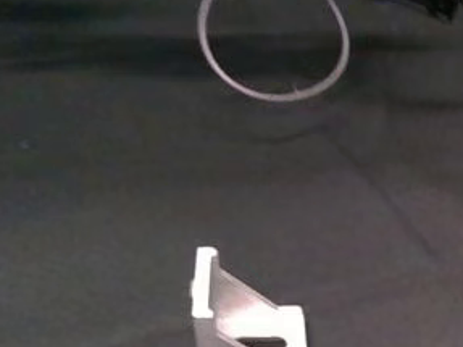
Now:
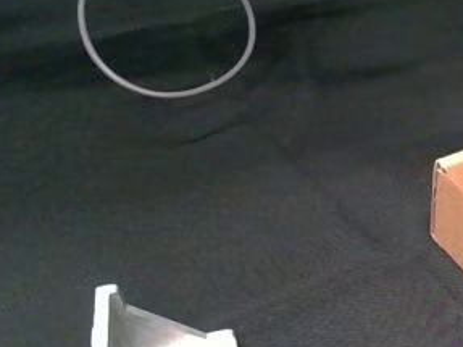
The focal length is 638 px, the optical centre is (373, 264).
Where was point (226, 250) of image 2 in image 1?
[298, 240]
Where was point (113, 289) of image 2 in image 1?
[214, 252]
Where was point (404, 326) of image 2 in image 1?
[451, 329]
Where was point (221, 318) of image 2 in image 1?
[291, 296]
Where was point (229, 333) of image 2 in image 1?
[298, 309]
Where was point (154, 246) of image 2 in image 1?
[234, 226]
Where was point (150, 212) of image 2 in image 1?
[232, 196]
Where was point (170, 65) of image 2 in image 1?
[257, 71]
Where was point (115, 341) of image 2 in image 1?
[212, 295]
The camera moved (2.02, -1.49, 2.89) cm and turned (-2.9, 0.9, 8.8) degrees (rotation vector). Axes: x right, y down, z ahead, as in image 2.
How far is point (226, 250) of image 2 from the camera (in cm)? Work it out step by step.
Same point in image 1: (298, 240)
Lens distortion: small
Without the rotation = (298, 240) rotated by (2.9, -0.9, -8.8) degrees = (282, 220)
Disparity in x = 282 - 226 = 56 px
Pixels from centre = 282 - 373 = -91 px
Depth = (focal length * move right - pixels from centre * move ahead) / disparity = (638 * 2.02 - (-91) * 2.89) / 56 = (1288.76 - (-262.99)) / 56 = 1551.75 / 56 = 27.7 cm
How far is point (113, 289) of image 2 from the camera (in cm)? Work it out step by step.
Same point in image 1: (214, 252)
Lens distortion: small
Without the rotation = (214, 252) rotated by (2.9, -0.9, -8.8) degrees = (201, 245)
Disparity in x = 201 - 113 = 88 px
Pixels from centre = 201 - 373 = -172 px
Depth = (focal length * move right - pixels from centre * move ahead) / disparity = (638 * 2.02 - (-172) * 2.89) / 88 = (1288.76 - (-497.08)) / 88 = 1785.84 / 88 = 20.3 cm
